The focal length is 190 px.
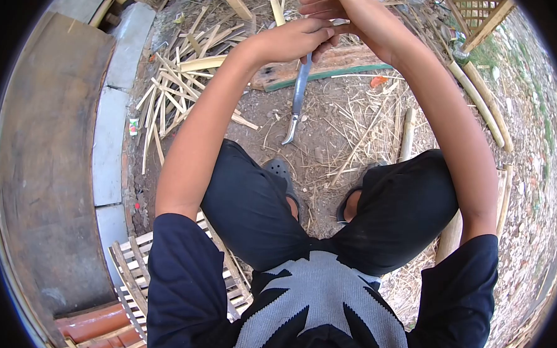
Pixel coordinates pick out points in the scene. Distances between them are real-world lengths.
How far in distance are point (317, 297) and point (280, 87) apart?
0.728 meters

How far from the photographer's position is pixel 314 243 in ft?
1.574

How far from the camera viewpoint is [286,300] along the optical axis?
25.6 cm

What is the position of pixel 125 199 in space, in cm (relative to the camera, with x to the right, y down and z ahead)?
(-85.4, 12.7, 81.4)

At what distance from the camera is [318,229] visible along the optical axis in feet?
2.309

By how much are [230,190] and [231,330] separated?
0.691 ft

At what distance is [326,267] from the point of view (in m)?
0.337

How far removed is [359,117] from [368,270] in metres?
0.563

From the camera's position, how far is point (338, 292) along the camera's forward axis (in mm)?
258

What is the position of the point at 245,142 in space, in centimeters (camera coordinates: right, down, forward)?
(-13.5, -13.0, 77.7)

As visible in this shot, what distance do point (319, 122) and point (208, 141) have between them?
1.881 feet

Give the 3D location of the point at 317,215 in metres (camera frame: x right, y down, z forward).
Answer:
(0.149, 0.157, 0.709)

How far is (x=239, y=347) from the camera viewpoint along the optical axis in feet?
0.479

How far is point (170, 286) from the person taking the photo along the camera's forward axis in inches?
6.42

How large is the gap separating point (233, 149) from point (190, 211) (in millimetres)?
121

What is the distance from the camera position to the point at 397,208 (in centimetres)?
27.3

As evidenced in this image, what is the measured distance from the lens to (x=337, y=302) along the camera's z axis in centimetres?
23.8
